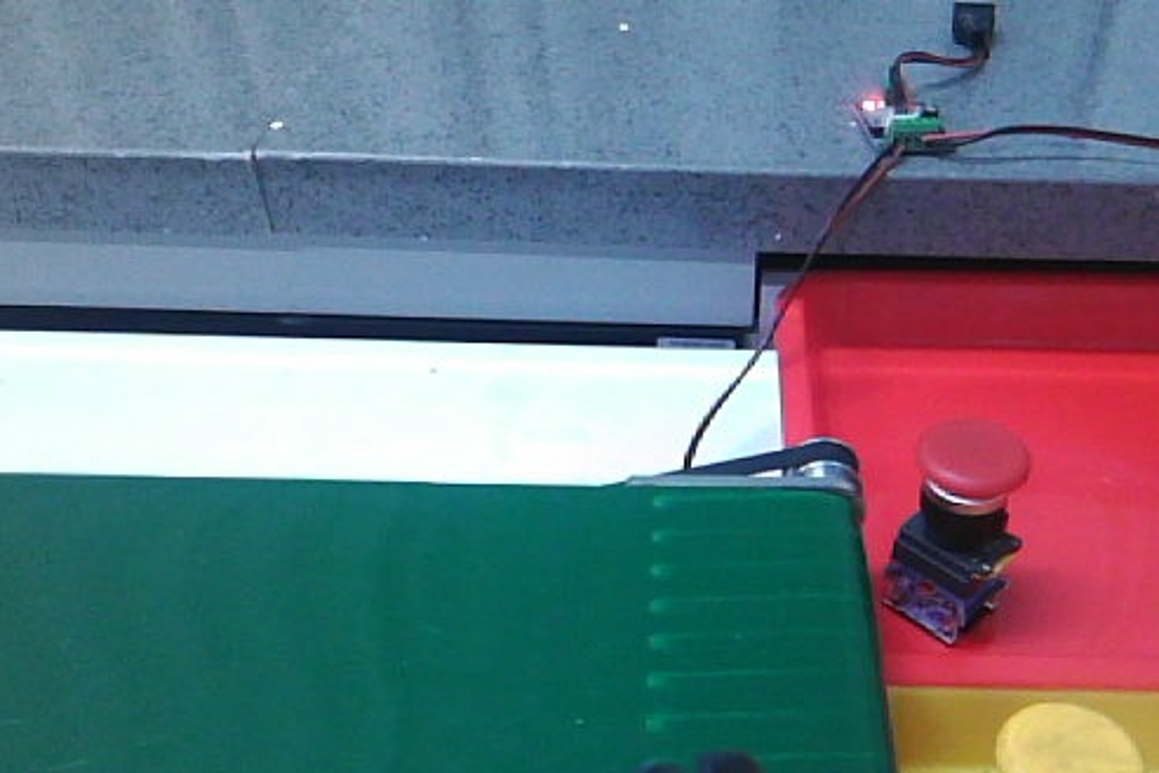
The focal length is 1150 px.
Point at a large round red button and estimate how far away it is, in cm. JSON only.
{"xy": [976, 459], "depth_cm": 38.2}
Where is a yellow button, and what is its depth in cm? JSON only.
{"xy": [1070, 764], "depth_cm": 29.4}
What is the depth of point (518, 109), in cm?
53.9
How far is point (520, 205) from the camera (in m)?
0.51
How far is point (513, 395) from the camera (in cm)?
54.0
